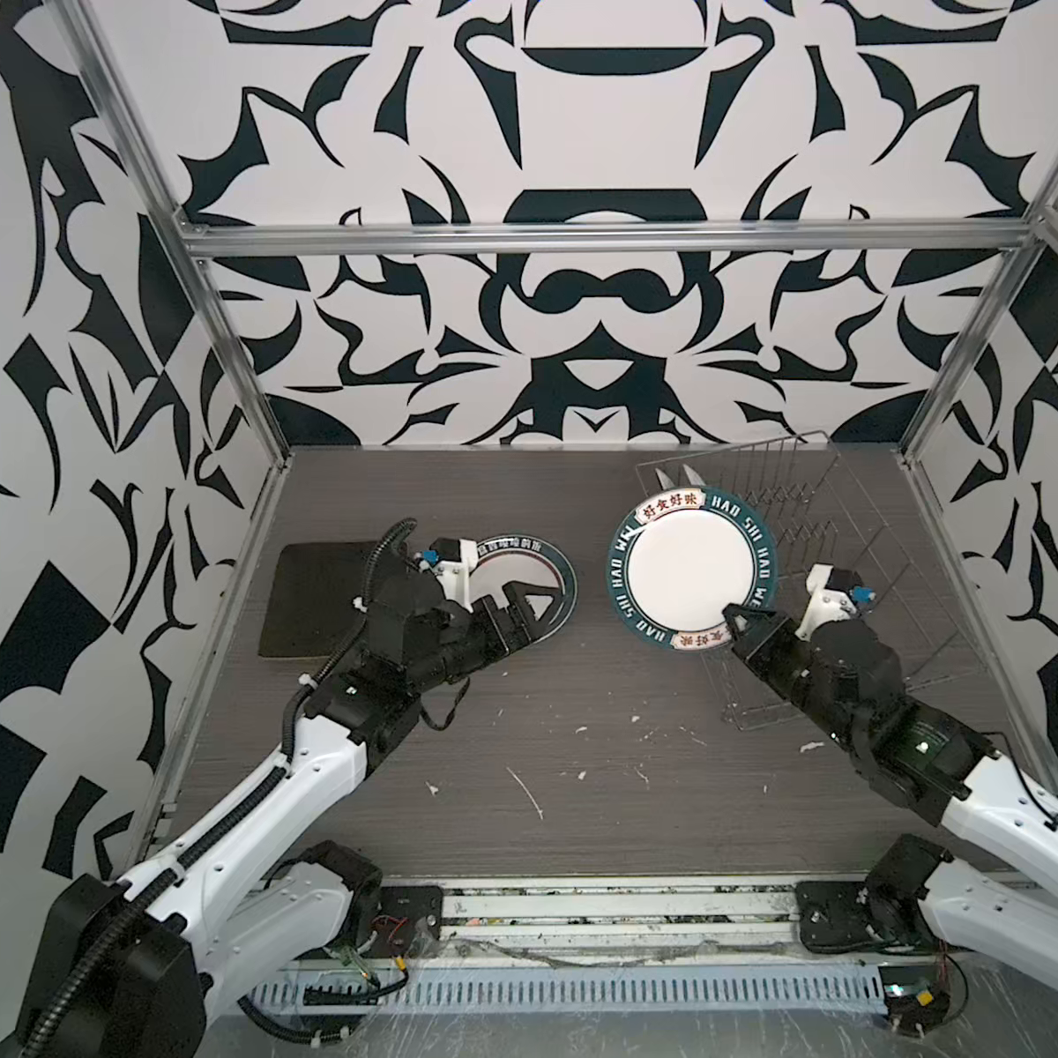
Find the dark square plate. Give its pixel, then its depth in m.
(294, 569), 1.049 m
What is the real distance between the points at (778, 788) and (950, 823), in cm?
33.7
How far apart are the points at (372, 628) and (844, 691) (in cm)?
41.6
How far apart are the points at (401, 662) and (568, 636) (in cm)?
41.7
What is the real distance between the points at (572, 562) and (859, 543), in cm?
44.5
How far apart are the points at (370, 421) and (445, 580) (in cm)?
62.0
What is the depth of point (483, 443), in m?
1.294
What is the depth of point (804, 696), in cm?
63.7
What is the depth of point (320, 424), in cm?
124.3
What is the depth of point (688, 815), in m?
0.832
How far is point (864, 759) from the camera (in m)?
0.566
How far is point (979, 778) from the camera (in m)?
0.525
